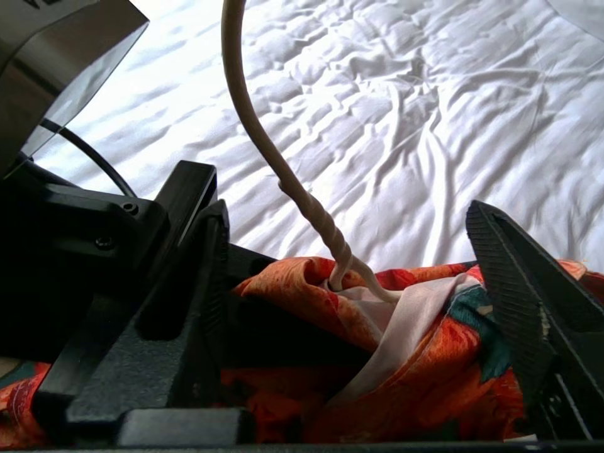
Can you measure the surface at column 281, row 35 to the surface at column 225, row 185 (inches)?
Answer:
12.0 inches
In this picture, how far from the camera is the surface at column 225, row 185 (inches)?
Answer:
20.2 inches
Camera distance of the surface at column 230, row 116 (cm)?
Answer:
57.1 centimetres
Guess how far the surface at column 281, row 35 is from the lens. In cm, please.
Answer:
65.8 centimetres
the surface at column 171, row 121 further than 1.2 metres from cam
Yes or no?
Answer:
no
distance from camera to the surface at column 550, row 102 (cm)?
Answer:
60.7 centimetres
